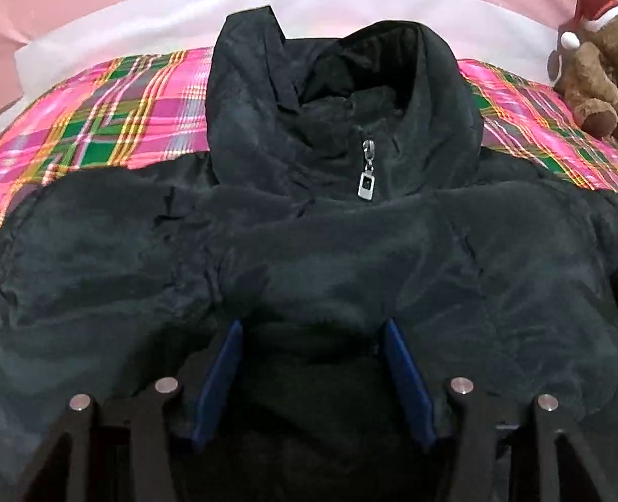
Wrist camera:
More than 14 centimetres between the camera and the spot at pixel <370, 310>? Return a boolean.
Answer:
False
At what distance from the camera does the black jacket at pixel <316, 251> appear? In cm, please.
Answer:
11.7 centimetres.
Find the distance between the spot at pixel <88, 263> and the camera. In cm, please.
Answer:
10.7 centimetres.
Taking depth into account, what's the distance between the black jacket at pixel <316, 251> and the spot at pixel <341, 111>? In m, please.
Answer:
0.247 metres.
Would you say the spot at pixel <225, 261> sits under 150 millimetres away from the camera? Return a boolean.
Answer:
True
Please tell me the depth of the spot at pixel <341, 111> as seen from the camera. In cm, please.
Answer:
31.0 centimetres.
